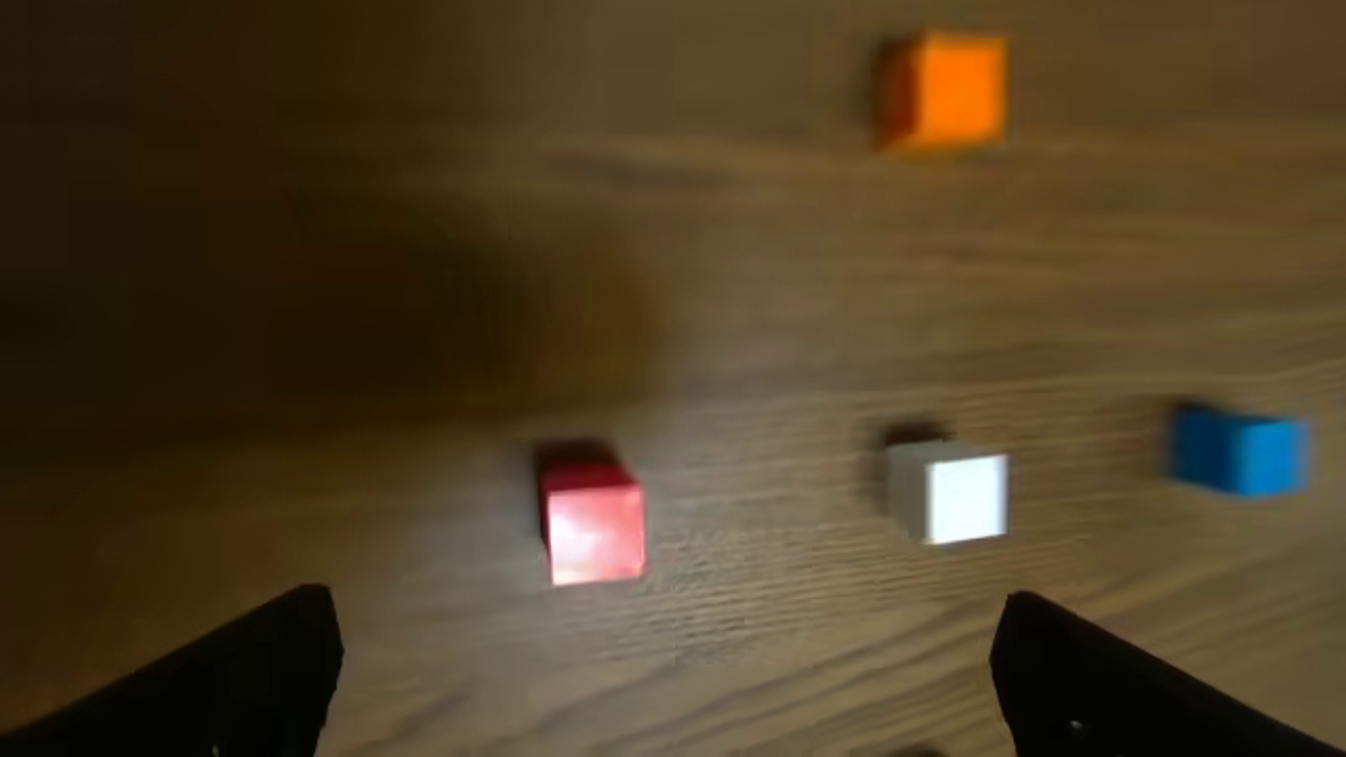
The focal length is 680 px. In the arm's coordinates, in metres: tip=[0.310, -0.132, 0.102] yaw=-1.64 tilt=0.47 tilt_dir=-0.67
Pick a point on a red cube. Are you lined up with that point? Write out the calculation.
Red cube: pixel (594, 516)
Spot straight below the gripper: (591, 490)
Error right in the picture ≈ 0.000 m
Error up in the picture ≈ -0.007 m
Picture right, in the arm's axes = (cos(yaw), sin(yaw)) = (cos(-1.64), sin(-1.64)) = (-0.069, -0.998)
Picture up, in the arm's axes = (-sin(yaw), cos(yaw)) = (0.998, -0.069)
Move = error right × picture right + error up × picture up = 0.000 × (-0.069, -0.998) + (-0.007) × (0.998, -0.069) = (-0.007, 0.000) m
New position = tip + move = (0.310, -0.132) + (-0.007, 0.000) = (0.303, -0.132) m
Distance to move = √((-0.007)² + 0.000²) = 0.007 m
Lined up (within 0.02 m)? 0.007 < 0.02, so yes
